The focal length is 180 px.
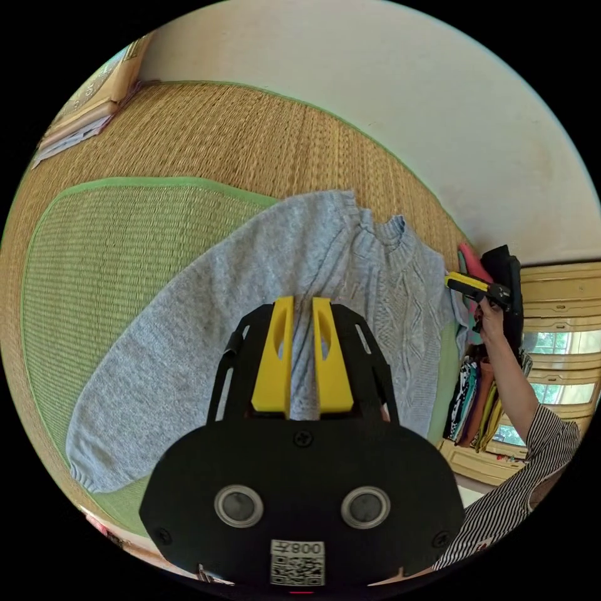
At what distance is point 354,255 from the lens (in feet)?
0.744

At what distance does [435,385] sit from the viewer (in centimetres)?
37.3

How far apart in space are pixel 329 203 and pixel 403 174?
0.308 m

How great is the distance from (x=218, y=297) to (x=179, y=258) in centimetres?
5.7

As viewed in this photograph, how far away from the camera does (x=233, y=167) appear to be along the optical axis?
0.165m

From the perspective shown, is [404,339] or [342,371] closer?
[342,371]

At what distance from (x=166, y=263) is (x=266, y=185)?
14.7cm

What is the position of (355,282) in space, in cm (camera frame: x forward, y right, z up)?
(22.9, 7.1, 3.2)

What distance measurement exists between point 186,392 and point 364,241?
0.290m

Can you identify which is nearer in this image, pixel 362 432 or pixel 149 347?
pixel 362 432

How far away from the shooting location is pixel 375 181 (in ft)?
0.884

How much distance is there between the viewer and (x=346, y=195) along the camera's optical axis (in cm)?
21.2

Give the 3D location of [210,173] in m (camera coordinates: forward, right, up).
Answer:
(0.151, -0.107, 0.154)

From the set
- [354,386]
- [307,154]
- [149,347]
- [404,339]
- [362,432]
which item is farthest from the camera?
[404,339]

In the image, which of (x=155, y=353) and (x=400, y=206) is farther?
(x=400, y=206)

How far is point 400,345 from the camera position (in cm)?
28.3

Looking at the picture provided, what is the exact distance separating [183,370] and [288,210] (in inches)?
8.09

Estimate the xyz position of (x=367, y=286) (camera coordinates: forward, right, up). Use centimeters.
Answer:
(24.0, 9.2, 2.9)

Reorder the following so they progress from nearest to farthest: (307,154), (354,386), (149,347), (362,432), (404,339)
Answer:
(362,432)
(354,386)
(149,347)
(307,154)
(404,339)

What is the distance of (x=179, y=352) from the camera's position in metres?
0.140

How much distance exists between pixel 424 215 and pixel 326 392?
504 millimetres

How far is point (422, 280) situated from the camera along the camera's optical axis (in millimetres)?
317

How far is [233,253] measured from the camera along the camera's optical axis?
0.164 metres
